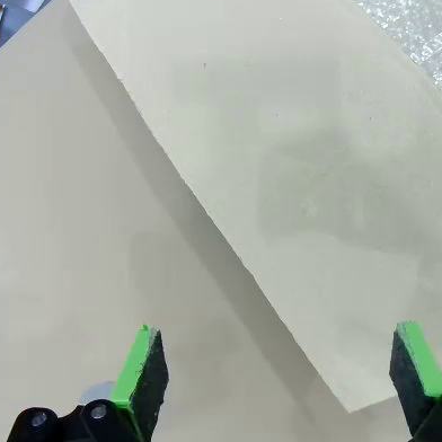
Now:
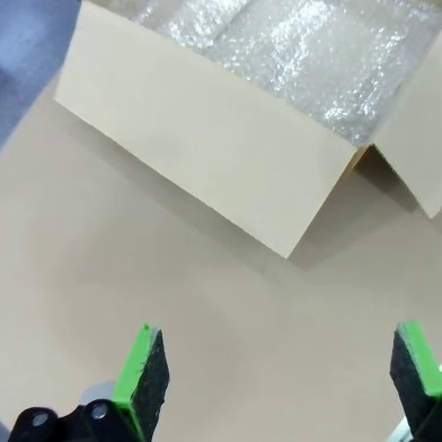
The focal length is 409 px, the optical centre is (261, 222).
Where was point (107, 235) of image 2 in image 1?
[77, 238]
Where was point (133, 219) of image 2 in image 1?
[122, 229]
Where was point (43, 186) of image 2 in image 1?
[18, 127]
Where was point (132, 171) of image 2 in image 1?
[145, 149]
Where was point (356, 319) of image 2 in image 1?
out of view
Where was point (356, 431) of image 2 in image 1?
out of view
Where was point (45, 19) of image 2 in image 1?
out of view
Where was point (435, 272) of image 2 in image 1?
out of view
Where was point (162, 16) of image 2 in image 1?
out of view
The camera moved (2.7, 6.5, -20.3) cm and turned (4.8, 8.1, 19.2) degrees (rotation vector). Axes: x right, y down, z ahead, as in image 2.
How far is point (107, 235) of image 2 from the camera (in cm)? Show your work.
In image 1: (77, 238)
Lens distortion: too large to triangulate
Estimated depth ≈ 44.3 cm
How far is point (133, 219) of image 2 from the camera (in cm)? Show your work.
In image 1: (122, 229)
Lens distortion: too large to triangulate
Estimated depth ≈ 44.5 cm
